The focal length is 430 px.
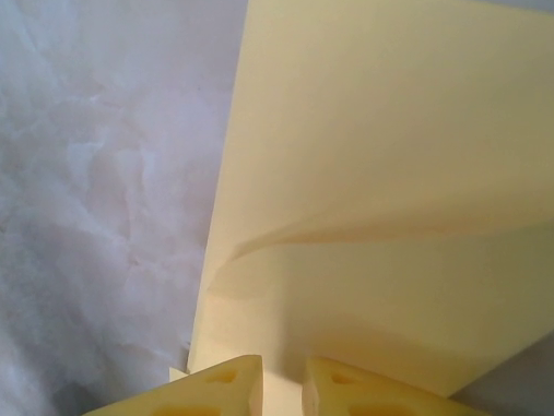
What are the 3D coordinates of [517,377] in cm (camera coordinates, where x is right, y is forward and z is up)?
(3.8, 6.7, -2.7)

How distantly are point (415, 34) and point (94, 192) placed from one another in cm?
10.3

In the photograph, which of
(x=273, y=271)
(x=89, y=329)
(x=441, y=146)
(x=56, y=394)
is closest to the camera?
(x=441, y=146)

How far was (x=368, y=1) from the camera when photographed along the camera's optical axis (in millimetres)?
67

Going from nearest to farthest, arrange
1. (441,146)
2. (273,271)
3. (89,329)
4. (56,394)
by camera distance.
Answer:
(441,146) → (273,271) → (89,329) → (56,394)

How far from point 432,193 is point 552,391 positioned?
0.035 metres

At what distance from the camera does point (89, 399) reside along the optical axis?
16.9cm

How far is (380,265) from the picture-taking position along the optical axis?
0.077 metres

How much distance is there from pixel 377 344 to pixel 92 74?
0.326 feet

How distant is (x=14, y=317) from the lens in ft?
0.653

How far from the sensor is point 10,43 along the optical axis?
140mm

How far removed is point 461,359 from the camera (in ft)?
0.236

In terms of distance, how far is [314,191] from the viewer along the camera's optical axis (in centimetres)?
8.2

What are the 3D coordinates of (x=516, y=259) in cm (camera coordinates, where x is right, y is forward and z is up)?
(3.6, 6.3, -0.8)

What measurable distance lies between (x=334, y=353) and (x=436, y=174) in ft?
0.140

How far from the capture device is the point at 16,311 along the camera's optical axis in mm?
195

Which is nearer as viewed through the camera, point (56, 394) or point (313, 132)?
point (313, 132)

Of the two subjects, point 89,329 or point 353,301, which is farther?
point 89,329

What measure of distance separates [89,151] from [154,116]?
3.3 centimetres

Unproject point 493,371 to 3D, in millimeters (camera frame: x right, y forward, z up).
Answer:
(36, 69, -27)

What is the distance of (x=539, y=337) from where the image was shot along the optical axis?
6.4cm

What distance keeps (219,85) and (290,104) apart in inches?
0.74

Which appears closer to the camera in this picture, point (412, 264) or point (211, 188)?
point (412, 264)
